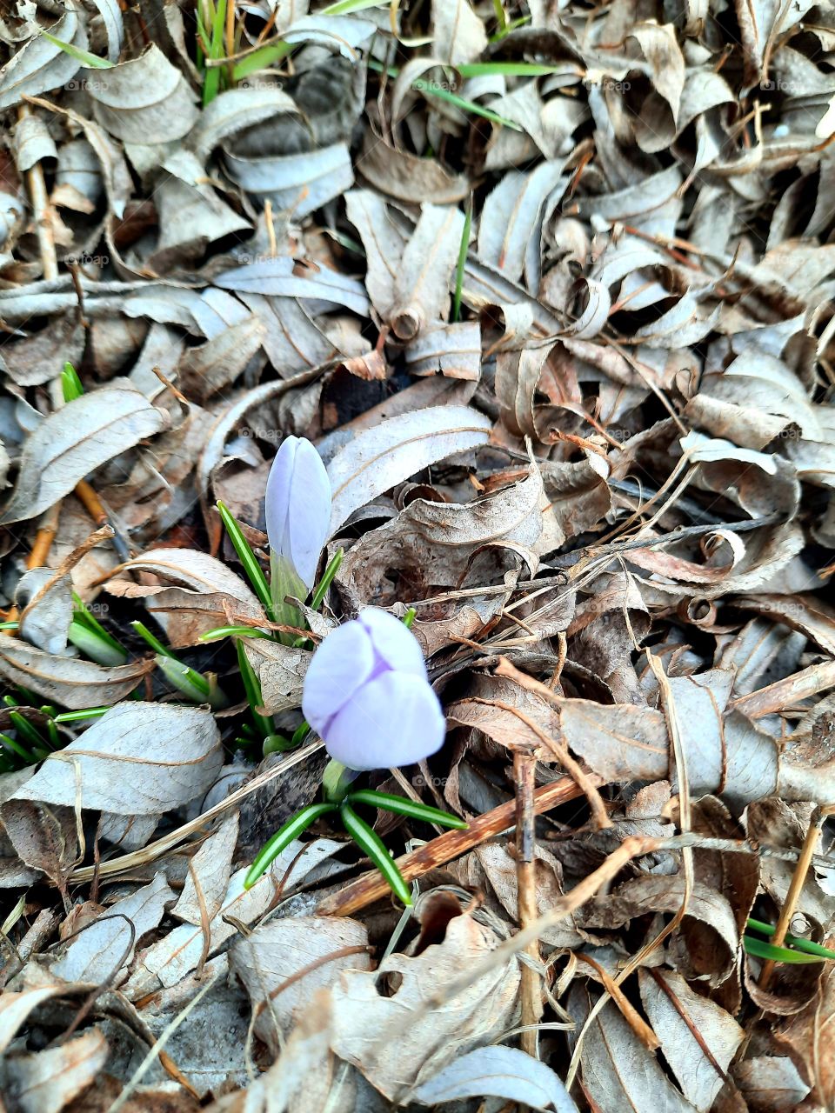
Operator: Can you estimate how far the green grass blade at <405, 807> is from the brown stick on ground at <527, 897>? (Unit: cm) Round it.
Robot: ~4 cm.
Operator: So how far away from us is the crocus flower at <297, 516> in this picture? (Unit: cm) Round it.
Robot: ~24 cm.
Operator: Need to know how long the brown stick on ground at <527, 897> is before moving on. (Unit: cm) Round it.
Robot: ~7 cm.
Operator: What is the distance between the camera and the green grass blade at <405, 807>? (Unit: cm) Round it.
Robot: ~23 cm.
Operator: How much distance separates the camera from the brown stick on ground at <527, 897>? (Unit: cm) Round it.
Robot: ~21 cm.
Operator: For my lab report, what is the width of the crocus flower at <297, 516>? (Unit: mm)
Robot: ~16 mm.
